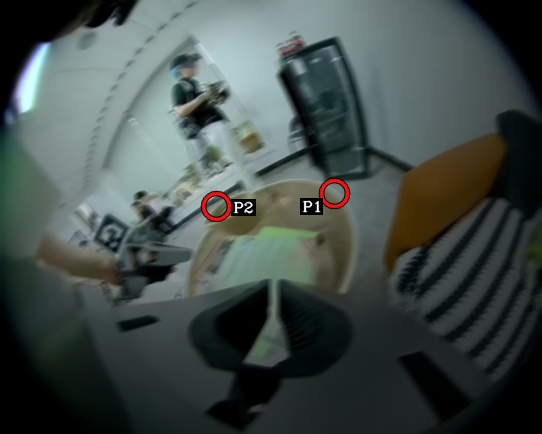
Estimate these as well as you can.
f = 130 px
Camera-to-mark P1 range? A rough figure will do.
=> 1 ft
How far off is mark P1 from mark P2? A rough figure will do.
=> 8 ft
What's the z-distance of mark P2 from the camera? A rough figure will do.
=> 7 ft
